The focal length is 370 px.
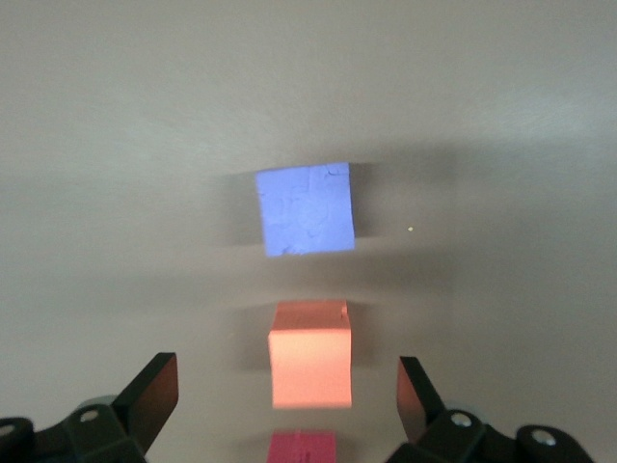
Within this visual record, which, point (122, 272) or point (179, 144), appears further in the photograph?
point (122, 272)

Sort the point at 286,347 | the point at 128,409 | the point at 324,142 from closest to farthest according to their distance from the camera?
1. the point at 128,409
2. the point at 286,347
3. the point at 324,142

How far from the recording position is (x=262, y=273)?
322mm

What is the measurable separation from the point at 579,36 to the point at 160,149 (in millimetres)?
332

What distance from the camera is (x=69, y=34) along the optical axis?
0.940 feet

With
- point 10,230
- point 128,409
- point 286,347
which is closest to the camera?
point 128,409

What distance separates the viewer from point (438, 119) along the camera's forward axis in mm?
291

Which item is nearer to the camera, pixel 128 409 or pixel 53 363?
pixel 128 409

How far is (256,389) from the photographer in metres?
0.34

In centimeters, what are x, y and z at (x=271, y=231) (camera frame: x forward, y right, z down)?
(25.2, -2.7, -0.3)

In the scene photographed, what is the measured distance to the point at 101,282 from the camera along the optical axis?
328 mm

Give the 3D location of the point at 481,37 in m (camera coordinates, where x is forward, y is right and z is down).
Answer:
(0.278, 0.127, -0.149)

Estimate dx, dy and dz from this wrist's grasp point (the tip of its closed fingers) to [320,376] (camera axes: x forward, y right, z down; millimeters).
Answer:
(107, 17, 40)

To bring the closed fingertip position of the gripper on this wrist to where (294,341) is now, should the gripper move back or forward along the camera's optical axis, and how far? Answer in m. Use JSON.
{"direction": "forward", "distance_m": 0.103}

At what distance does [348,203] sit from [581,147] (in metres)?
0.20

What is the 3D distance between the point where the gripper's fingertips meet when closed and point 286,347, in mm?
106

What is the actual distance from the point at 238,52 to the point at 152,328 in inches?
9.68

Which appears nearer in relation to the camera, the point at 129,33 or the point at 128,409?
the point at 128,409

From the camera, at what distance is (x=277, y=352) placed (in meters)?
0.27

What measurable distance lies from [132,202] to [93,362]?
0.519 feet

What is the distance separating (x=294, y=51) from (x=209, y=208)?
5.55 inches

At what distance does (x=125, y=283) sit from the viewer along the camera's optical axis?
327mm

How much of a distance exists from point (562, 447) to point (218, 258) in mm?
271

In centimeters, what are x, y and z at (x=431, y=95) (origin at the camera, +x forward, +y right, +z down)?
(28.7, 9.3, -10.9)

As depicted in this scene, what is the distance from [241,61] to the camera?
28.7 cm

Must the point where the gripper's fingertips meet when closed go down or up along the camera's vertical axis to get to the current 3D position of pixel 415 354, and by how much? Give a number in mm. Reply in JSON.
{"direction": "down", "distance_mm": 44}

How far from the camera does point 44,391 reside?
13.88 inches
